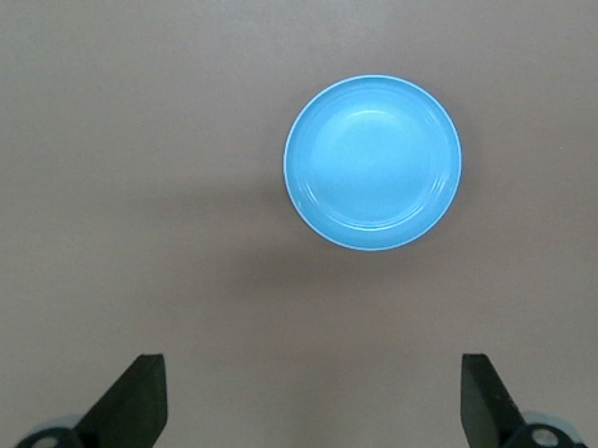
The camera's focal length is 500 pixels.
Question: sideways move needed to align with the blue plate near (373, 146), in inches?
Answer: From here, 1.6 inches to the right.

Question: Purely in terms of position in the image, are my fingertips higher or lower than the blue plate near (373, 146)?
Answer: The fingertips are lower in the image.

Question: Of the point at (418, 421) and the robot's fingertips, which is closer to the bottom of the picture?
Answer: The point at (418, 421) is closer to the bottom edge than the robot's fingertips.

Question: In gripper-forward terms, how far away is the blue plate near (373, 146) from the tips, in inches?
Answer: That'd be 16.3 inches.

